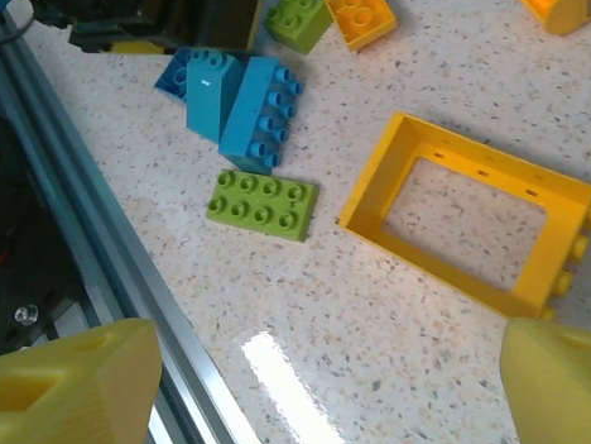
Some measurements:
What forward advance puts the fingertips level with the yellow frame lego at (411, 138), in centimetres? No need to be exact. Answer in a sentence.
Along where the gripper points, the separation between its tips and the yellow frame lego at (411, 138) is 16 cm.
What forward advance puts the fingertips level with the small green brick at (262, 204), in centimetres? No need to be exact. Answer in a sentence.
Along where the gripper points, the separation between its tips and the small green brick at (262, 204) is 17 cm.
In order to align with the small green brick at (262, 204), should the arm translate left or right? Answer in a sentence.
With the gripper as reference, the small green brick at (262, 204) sits to the left.
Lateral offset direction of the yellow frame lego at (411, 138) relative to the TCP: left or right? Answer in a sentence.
The yellow frame lego at (411, 138) lies to the gripper's right.
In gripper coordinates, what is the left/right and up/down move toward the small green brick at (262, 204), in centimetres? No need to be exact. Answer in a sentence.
In the gripper's own frame, pointing the fingers straight at the small green brick at (262, 204) calls for a shift of 4 cm to the left and 8 cm down.
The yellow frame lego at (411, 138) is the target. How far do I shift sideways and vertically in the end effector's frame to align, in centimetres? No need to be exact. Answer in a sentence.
In the end effector's frame, pointing the fingers straight at the yellow frame lego at (411, 138) calls for a shift of 4 cm to the right and 3 cm down.
